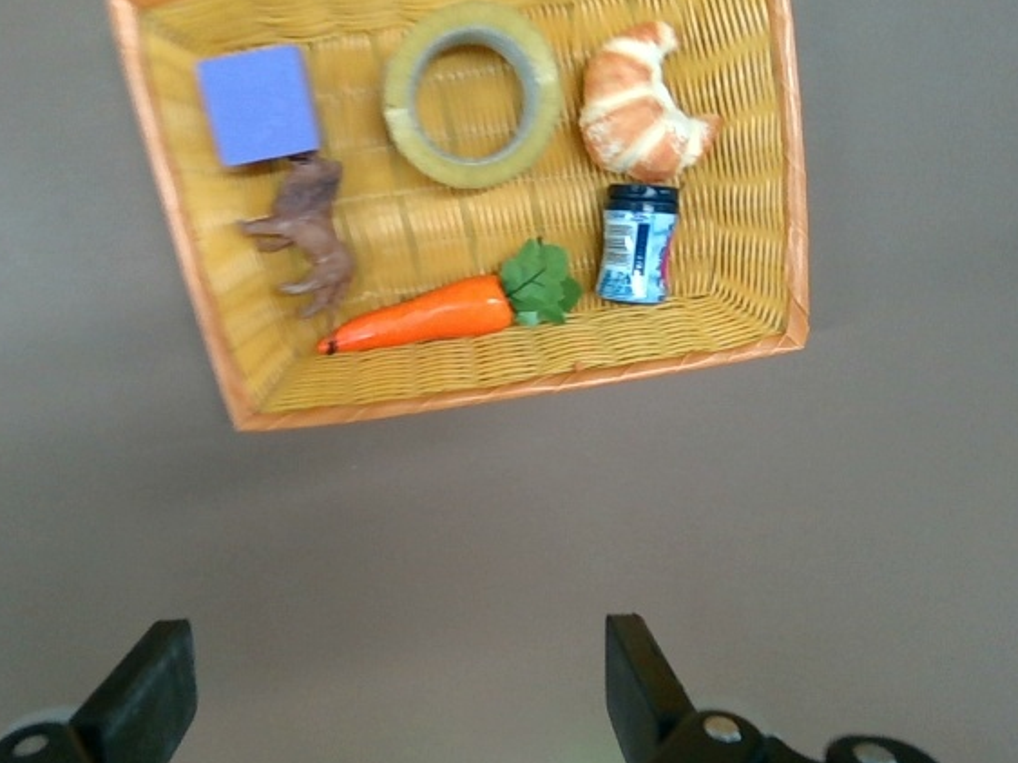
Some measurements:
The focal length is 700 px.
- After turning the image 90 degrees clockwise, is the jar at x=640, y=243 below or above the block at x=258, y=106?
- Below
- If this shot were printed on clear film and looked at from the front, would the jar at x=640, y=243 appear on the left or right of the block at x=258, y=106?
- Right
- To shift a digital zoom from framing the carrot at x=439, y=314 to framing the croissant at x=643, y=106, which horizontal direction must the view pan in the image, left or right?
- Right
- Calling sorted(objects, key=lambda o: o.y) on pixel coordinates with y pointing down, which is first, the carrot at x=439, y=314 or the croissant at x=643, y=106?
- The croissant
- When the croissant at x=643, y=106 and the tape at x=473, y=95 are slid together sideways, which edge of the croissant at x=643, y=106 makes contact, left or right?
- Left
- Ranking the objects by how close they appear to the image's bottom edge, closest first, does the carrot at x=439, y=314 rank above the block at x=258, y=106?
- Yes
